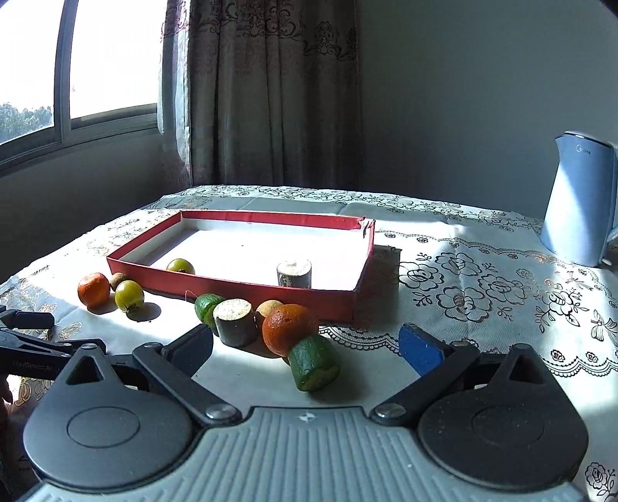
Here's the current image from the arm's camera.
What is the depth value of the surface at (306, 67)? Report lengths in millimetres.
~1032 mm
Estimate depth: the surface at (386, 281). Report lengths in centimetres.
~32.3 cm
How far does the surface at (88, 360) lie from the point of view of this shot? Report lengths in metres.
~0.068 m
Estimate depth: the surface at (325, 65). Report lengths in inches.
~41.4 in
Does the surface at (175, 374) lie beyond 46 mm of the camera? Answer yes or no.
Yes
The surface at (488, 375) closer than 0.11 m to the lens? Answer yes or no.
Yes
